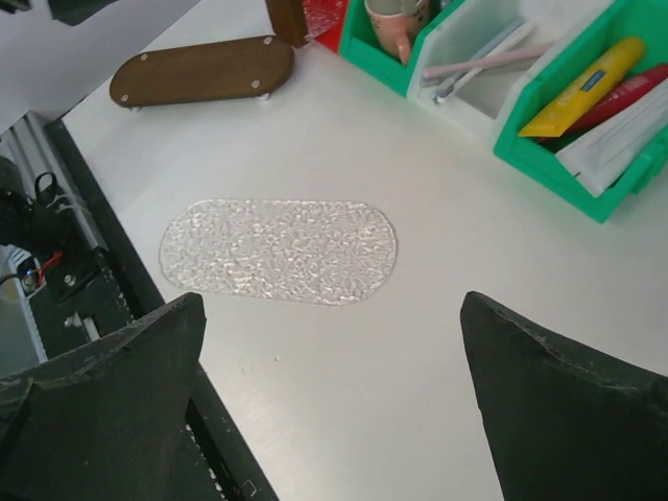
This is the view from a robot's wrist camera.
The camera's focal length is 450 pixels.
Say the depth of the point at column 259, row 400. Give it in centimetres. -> Close to 44.1 centimetres.
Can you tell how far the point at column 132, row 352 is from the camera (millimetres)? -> Looks like 95 millimetres.
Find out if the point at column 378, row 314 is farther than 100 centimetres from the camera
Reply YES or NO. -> NO
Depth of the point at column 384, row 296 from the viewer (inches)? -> Roughly 17.4 inches from the viewpoint.
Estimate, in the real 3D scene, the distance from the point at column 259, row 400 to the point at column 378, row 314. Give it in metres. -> I'd say 0.144 metres.
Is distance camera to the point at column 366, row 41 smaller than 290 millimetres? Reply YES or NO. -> NO
